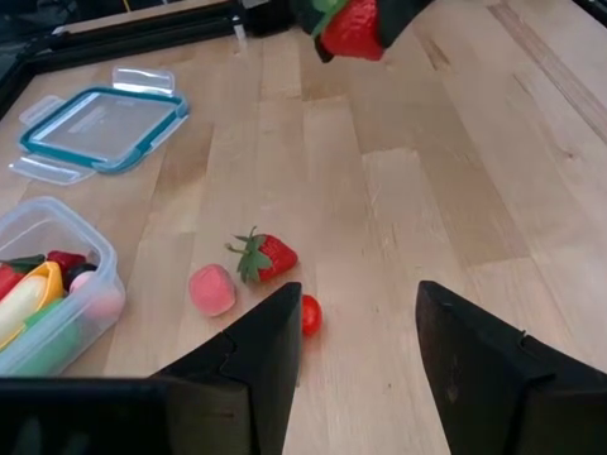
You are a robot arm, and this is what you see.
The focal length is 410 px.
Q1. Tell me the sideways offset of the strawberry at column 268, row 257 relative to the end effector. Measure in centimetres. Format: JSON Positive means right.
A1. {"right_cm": -4.7}

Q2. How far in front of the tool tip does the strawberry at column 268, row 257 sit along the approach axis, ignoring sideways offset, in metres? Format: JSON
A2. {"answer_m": 0.148}

